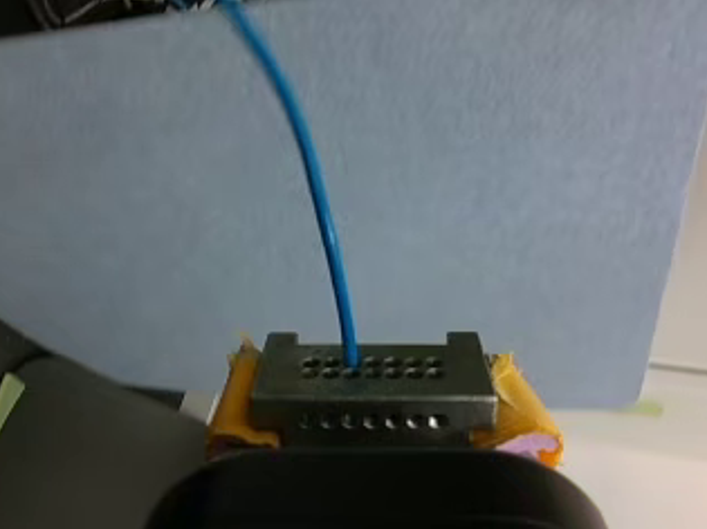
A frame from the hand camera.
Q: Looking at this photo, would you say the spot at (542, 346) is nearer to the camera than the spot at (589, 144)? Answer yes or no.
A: No.
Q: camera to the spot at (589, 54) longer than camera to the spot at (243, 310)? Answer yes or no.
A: No.
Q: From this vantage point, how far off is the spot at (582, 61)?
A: 37.9 cm.
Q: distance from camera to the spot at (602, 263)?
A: 52.1 cm.
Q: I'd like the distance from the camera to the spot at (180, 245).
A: 55.4 cm.
